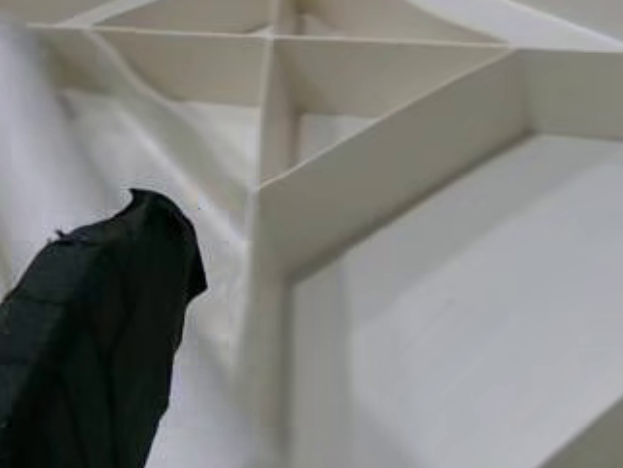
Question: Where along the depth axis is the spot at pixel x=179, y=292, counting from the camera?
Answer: about 4.0 inches

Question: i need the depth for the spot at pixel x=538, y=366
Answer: about 7.4 inches

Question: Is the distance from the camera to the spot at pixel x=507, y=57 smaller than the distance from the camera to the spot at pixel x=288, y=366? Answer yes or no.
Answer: no

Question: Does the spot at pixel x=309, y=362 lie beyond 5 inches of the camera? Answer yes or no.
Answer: yes

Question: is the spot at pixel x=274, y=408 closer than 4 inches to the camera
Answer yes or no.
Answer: no

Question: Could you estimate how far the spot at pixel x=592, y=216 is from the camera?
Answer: about 8.8 inches

